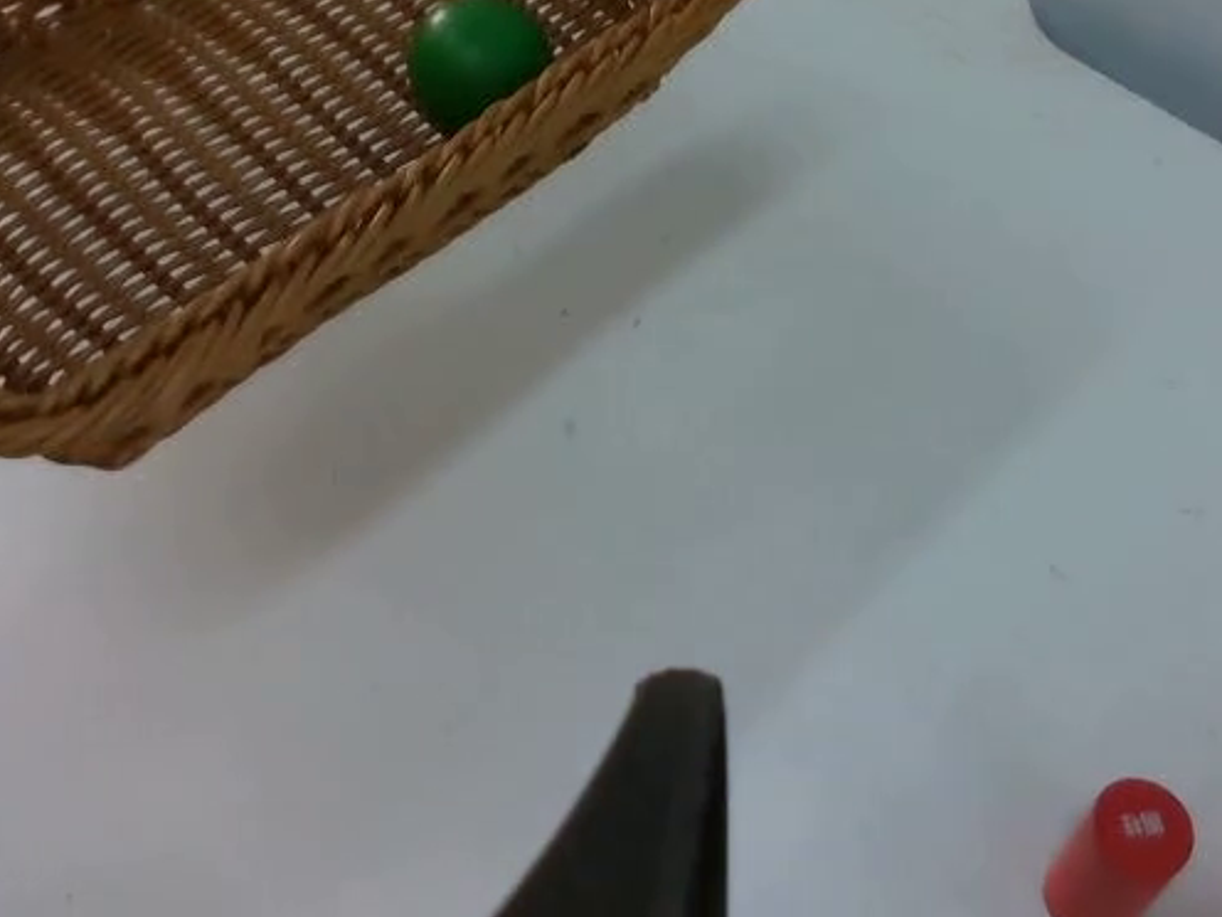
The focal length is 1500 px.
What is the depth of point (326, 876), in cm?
46.5
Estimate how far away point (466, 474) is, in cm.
56.5
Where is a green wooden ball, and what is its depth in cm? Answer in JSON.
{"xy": [479, 45], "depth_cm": 53.2}
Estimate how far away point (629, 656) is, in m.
0.521
